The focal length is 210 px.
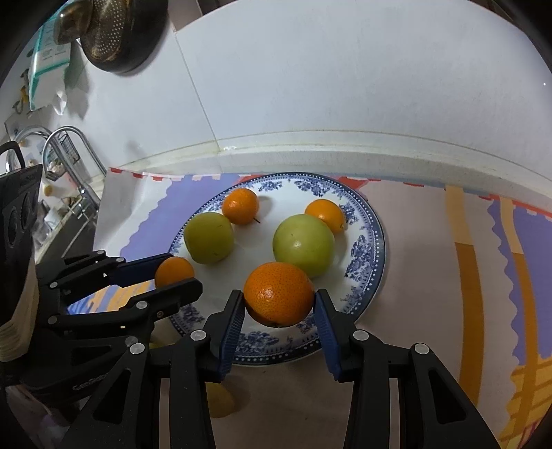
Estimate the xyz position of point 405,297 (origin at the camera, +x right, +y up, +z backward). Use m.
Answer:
(0.098, -0.047, -0.139)

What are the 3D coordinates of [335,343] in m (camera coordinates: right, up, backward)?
(0.021, -0.039, -0.070)

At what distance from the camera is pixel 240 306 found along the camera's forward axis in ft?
0.342

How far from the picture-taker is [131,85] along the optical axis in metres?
0.224

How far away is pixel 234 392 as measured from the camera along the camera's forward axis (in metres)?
0.122

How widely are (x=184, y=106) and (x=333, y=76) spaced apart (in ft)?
0.696

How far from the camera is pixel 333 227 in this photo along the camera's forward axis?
177 mm

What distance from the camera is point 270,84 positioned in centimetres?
19.4

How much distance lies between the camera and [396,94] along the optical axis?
0.154m

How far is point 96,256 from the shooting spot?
0.411ft

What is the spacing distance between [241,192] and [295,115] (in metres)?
0.111

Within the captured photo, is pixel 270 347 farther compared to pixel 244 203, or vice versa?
pixel 244 203

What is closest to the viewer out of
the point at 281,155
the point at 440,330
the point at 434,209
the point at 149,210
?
the point at 440,330

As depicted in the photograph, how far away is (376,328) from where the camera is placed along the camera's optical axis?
5.18 inches

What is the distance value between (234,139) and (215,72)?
10.2cm

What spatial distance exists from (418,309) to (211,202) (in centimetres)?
25.1

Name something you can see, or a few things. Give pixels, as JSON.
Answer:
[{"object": "countertop", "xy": [397, 397]}]

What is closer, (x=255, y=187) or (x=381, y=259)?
(x=381, y=259)
